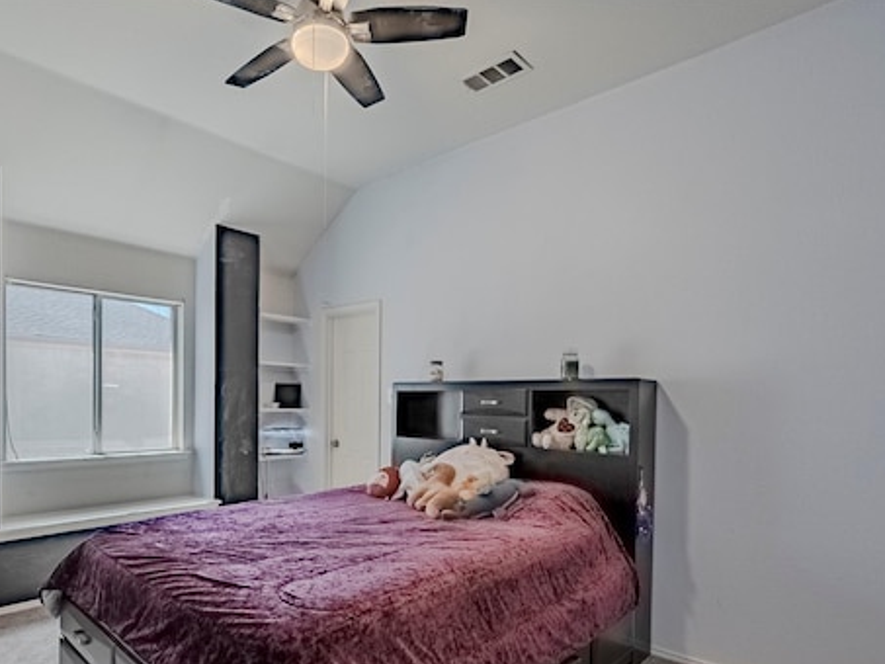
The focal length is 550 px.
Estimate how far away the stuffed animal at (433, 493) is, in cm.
281.2
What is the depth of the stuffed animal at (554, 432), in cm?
309.4
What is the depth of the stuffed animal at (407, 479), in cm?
314.1
